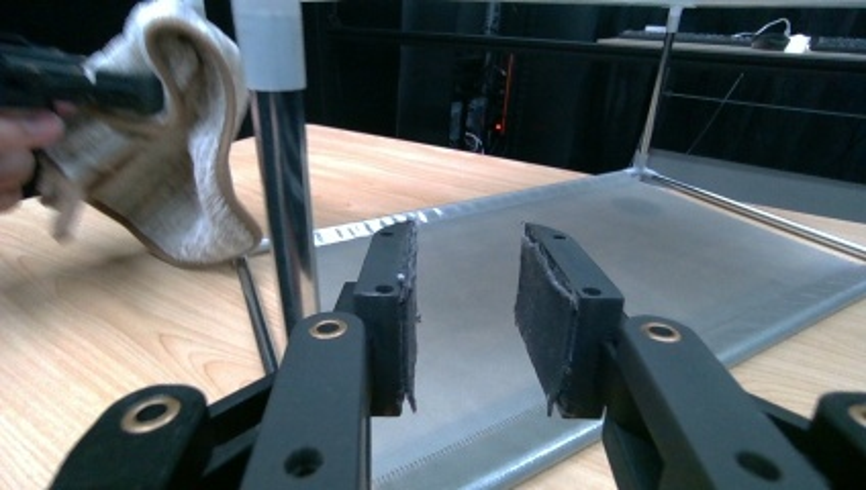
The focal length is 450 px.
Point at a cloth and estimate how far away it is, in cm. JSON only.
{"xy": [139, 166], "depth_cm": 31.7}
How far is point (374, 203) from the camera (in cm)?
46.5
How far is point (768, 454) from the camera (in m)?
0.048
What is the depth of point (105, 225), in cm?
40.9
